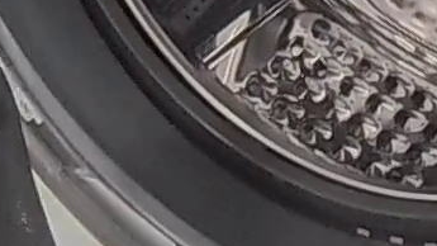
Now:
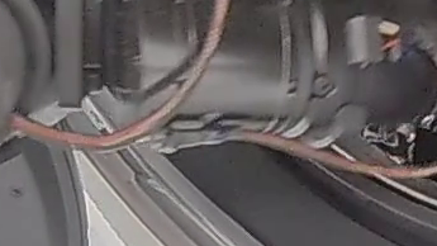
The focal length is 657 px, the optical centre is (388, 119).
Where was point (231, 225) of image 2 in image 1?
[154, 206]
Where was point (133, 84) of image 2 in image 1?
moved
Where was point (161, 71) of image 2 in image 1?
moved
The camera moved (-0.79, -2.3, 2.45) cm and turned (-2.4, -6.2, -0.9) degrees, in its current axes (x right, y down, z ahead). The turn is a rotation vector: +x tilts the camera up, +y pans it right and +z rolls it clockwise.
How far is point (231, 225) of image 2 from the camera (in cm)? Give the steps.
In image 1: (154, 206)
Lens distortion: too large to triangulate
Estimated depth ≈ 31.8 cm
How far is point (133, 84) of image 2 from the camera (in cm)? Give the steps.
In image 1: it moved, so can't triangulate
Estimated depth ≈ 19.4 cm
